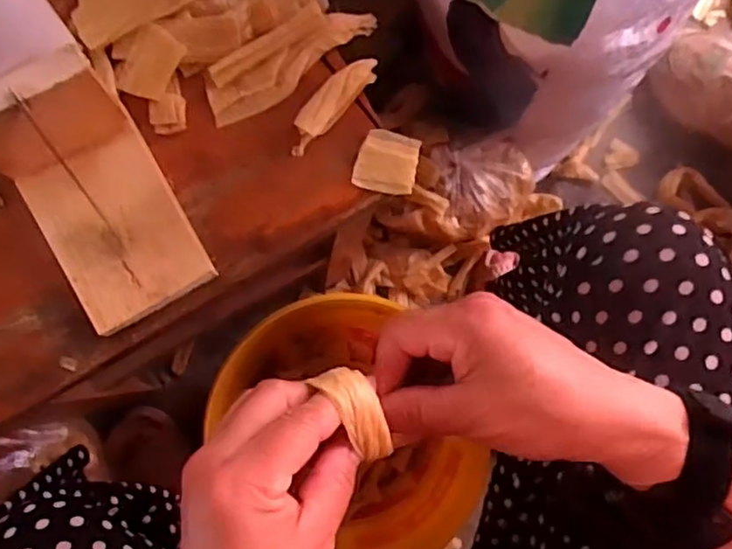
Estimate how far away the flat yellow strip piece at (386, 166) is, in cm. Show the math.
Edges: (356, 158), (416, 172)
Actual size ≈ 3.8 cm
Size in the image = √((416 - 356)² + (172 - 158)²) = 62 px
Focal length ≈ 640 px
Distance = focal length · actual size / size in the image = 640 · 3.8 / 62 = 39.2 cm
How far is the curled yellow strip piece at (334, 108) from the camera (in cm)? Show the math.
Edges: (376, 61), (292, 151)
Actual size ≈ 7.5 cm
Size in the image = √((376 - 292)² + (151 - 61)²) = 123 px
Distance = focal length · actual size / size in the image = 640 · 7.5 / 123 = 39.0 cm
